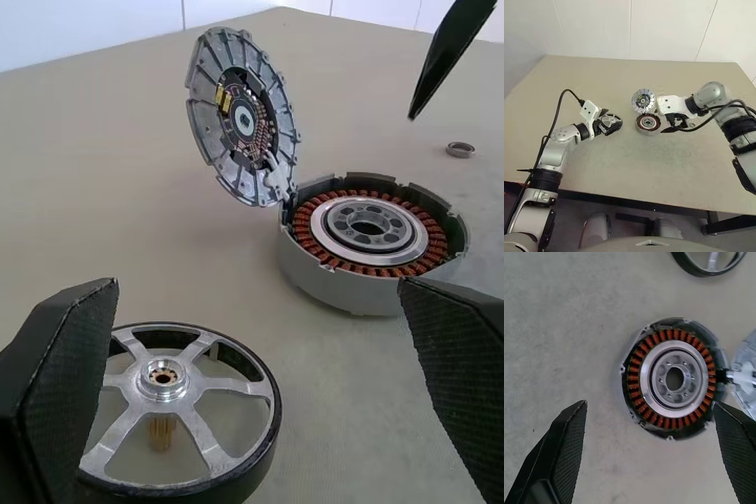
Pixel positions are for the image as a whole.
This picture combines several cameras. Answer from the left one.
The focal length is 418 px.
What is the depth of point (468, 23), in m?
0.174
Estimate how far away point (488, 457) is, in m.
0.070
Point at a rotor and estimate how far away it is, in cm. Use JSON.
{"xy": [176, 405], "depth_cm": 13.4}
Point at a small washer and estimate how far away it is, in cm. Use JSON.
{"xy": [460, 149], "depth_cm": 33.0}
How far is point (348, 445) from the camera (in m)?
0.150
